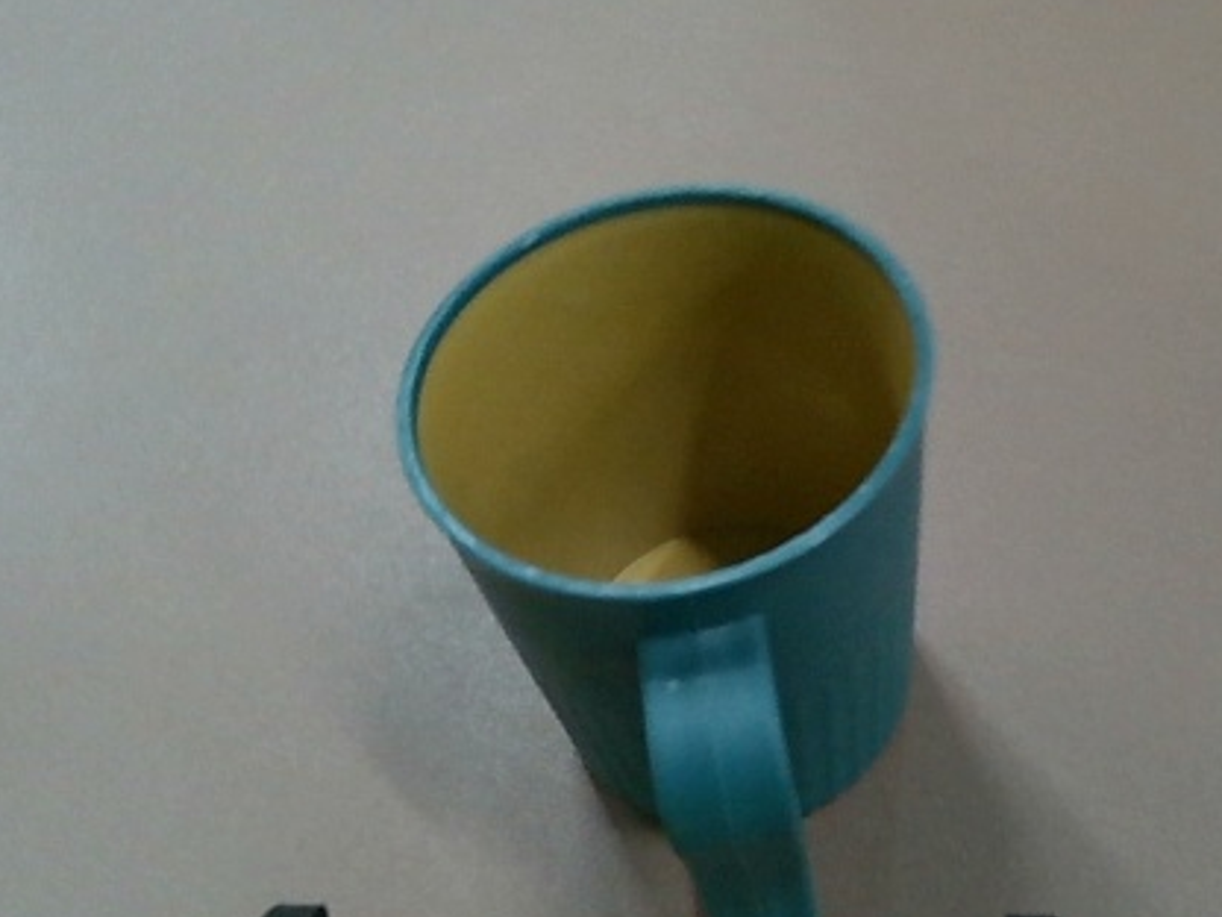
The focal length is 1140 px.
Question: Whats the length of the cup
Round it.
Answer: 4 in

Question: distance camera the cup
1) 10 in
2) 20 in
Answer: 1

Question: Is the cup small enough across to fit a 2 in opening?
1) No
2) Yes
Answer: 1

